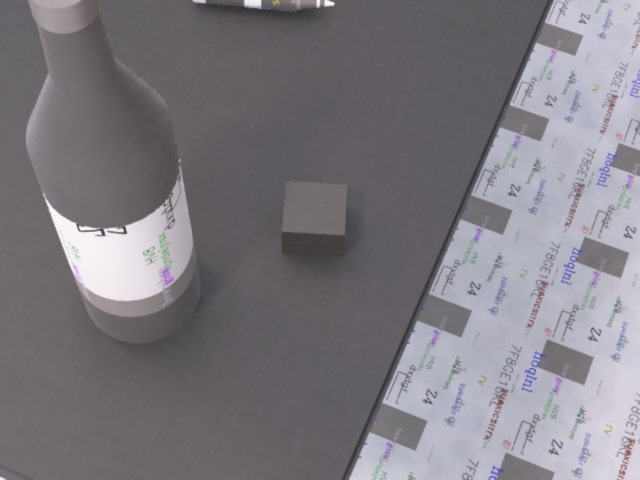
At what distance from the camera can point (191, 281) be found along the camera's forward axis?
732mm

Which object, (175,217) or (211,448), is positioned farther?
(211,448)

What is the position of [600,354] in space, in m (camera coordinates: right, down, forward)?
(0.371, 0.152, 1.549)

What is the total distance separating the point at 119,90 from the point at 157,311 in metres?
0.193

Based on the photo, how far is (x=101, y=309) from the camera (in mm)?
718

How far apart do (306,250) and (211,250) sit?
6.4 cm

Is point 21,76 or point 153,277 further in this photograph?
point 21,76

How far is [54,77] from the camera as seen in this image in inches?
21.59

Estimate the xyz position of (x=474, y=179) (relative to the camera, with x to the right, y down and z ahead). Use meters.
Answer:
(0.108, -0.042, 0.821)

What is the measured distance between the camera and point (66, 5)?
1.640 feet

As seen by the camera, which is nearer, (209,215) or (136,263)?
(136,263)

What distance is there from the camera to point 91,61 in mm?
536

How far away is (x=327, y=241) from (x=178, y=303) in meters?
0.107

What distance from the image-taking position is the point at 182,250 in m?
0.689

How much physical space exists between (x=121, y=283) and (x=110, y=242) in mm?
49

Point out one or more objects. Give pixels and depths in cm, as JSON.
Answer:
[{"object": "block", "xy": [314, 218], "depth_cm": 76.3}]

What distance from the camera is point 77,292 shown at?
76.9 centimetres

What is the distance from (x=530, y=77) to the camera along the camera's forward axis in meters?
1.767
